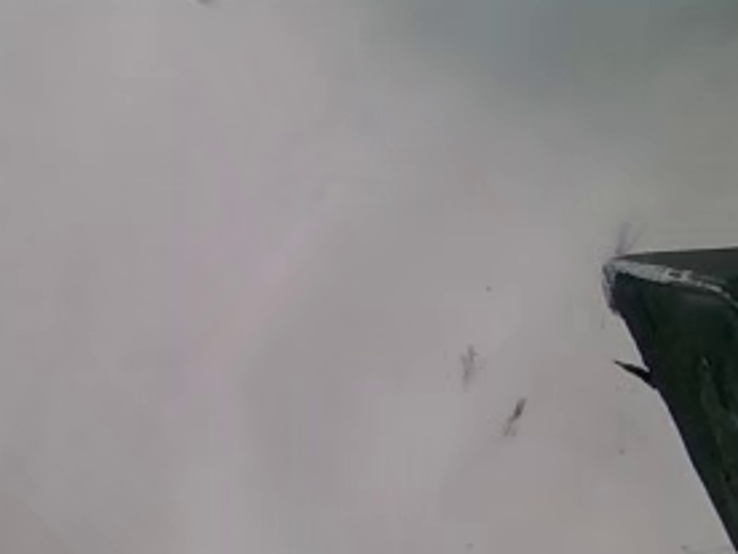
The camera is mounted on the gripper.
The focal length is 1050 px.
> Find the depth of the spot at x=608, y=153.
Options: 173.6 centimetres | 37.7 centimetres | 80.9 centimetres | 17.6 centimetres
17.6 centimetres
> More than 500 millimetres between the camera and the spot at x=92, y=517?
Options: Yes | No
No
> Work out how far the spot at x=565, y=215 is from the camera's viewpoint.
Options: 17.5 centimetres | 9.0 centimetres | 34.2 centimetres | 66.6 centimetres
17.5 centimetres
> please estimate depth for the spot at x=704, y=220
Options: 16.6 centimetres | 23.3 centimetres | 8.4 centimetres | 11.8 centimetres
16.6 centimetres
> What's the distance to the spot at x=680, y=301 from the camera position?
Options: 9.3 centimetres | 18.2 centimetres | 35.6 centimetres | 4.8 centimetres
9.3 centimetres
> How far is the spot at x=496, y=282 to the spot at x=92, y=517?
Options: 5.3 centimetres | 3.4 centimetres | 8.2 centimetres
8.2 centimetres
